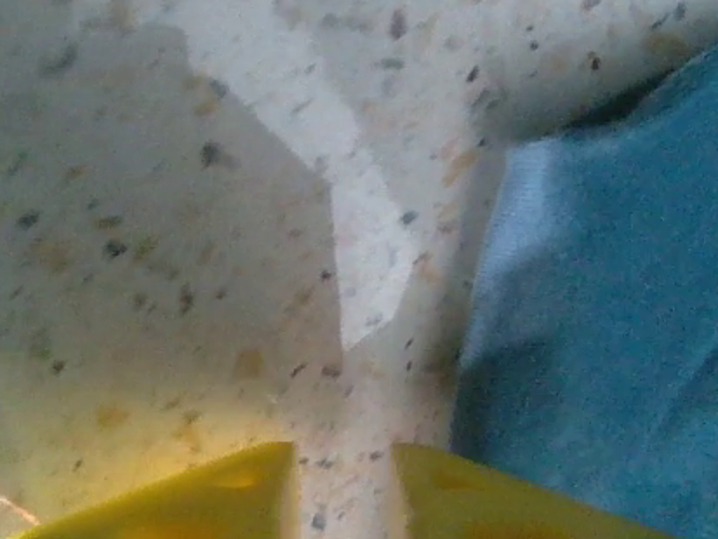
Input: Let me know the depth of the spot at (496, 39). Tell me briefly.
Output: The spot at (496, 39) sits about 7.8 cm away.
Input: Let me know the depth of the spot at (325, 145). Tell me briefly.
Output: The spot at (325, 145) sits about 7.5 cm away.
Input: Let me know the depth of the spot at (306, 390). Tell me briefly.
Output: The spot at (306, 390) sits about 9.2 cm away.
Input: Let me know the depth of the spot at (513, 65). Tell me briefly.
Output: The spot at (513, 65) sits about 8.1 cm away.
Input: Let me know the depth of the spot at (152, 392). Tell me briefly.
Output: The spot at (152, 392) sits about 8.1 cm away.
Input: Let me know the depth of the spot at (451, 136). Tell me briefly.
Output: The spot at (451, 136) sits about 8.2 cm away.
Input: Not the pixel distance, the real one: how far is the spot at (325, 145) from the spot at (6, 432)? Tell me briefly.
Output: Roughly 4.8 cm.
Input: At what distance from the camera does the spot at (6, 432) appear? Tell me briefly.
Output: Approximately 7.5 cm.
